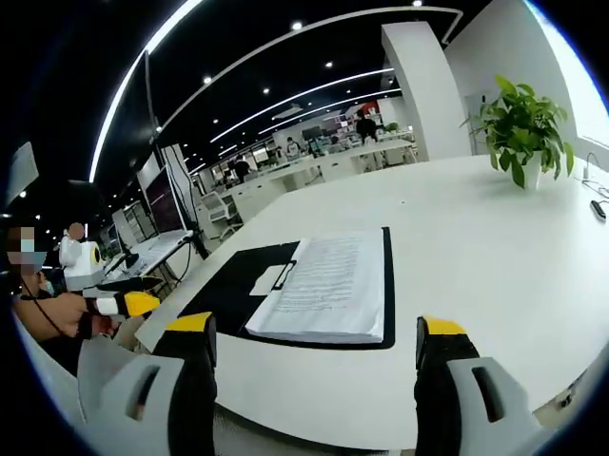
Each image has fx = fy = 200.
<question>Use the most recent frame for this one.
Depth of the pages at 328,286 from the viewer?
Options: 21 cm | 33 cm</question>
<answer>33 cm</answer>
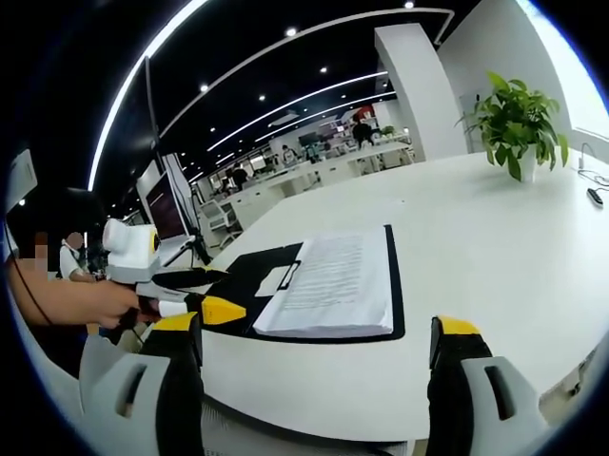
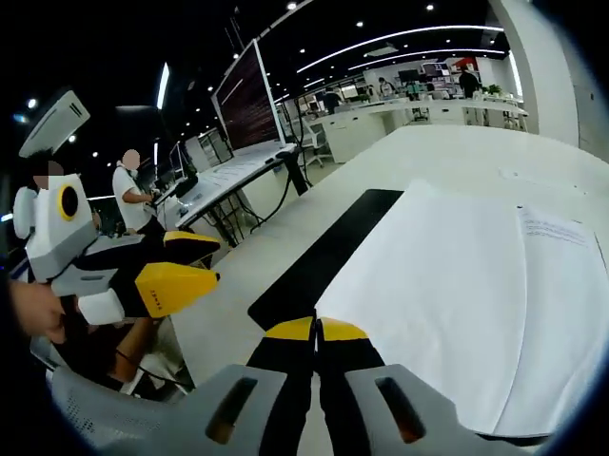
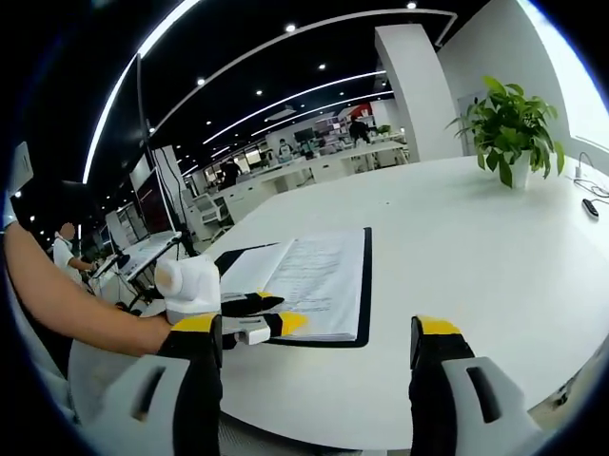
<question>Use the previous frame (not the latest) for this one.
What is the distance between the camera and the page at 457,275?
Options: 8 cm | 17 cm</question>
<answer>17 cm</answer>
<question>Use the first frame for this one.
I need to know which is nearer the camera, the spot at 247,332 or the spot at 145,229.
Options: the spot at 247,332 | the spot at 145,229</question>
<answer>the spot at 247,332</answer>
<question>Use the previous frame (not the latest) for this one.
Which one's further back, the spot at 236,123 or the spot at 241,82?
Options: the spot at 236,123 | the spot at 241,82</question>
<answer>the spot at 236,123</answer>
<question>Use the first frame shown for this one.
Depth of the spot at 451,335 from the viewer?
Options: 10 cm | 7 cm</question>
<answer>10 cm</answer>
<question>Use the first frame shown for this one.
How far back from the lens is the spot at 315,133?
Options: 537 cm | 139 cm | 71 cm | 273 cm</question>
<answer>537 cm</answer>
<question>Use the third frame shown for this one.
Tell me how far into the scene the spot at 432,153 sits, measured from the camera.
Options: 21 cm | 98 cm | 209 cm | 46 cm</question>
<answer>46 cm</answer>
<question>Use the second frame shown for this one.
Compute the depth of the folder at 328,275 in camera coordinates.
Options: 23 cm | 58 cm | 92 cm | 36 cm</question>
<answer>36 cm</answer>
